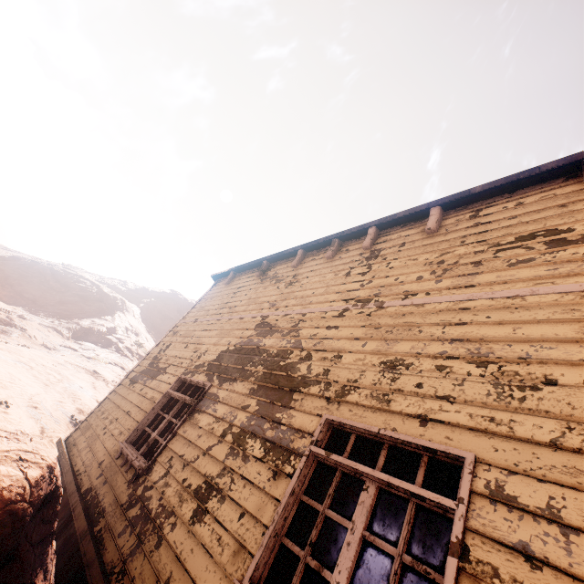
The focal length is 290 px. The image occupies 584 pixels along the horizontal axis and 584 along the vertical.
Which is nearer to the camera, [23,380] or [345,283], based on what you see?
[345,283]

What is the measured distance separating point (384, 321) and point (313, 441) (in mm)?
1645

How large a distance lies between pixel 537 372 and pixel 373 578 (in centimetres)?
1170

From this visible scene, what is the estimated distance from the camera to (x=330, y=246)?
20.6 feet

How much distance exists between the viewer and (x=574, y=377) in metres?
2.07

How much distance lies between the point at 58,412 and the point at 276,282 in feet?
37.1

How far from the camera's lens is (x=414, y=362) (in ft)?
9.69

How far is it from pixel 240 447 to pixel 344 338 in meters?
1.84

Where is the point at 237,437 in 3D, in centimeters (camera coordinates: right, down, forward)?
(-68, 181, 363)

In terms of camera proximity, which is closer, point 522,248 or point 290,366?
point 522,248

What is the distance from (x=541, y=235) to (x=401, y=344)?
6.39ft

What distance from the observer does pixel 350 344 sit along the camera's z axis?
371cm

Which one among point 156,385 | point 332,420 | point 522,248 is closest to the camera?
point 332,420

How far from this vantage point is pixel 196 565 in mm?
2662

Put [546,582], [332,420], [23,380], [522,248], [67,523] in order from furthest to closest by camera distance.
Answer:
[23,380], [67,523], [522,248], [332,420], [546,582]

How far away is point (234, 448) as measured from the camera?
3541 millimetres

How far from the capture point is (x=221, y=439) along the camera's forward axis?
380 cm

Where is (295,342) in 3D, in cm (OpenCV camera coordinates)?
(5, 78, 450)

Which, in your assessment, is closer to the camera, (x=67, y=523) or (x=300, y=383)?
(x=300, y=383)

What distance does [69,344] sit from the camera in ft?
71.6

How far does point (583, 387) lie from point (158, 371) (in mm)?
7386

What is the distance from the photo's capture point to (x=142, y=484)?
4039mm

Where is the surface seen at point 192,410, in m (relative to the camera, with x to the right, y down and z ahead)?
(-1.62, 1.91, 4.73)
